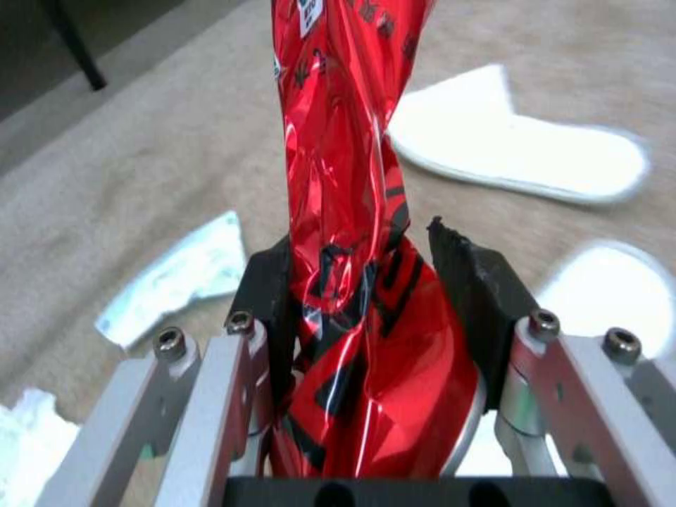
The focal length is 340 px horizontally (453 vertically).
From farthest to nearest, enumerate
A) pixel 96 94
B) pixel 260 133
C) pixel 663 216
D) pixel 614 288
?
pixel 96 94, pixel 260 133, pixel 663 216, pixel 614 288

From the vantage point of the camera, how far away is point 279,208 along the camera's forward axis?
16.16 inches

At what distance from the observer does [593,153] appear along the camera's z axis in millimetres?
343

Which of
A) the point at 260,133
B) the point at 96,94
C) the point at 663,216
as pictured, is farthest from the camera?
the point at 96,94

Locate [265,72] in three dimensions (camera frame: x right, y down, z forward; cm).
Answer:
(-12.2, -22.7, 56.6)

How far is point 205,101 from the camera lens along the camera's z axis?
0.55 meters

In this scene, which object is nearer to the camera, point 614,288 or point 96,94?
point 614,288

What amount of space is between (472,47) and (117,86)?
60.7cm

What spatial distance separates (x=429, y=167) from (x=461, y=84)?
84mm

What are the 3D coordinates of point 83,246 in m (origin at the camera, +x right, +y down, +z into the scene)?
(-0.320, -0.007, 0.426)

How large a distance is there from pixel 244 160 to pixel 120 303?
7.83 inches

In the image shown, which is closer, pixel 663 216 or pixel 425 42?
pixel 663 216

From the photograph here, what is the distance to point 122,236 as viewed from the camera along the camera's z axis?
42.4 centimetres

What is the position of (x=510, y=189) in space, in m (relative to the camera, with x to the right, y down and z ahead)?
(0.184, -0.052, 0.365)

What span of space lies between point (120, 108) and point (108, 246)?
0.25 meters

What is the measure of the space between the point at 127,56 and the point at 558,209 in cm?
75.6

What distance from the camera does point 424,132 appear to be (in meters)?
0.40

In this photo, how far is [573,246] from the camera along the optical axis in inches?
12.76

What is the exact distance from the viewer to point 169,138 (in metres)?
0.51

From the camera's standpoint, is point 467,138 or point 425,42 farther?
point 425,42

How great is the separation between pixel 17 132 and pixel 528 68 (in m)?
0.82

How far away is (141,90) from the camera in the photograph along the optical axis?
59.3 cm

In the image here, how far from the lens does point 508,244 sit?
0.34 meters
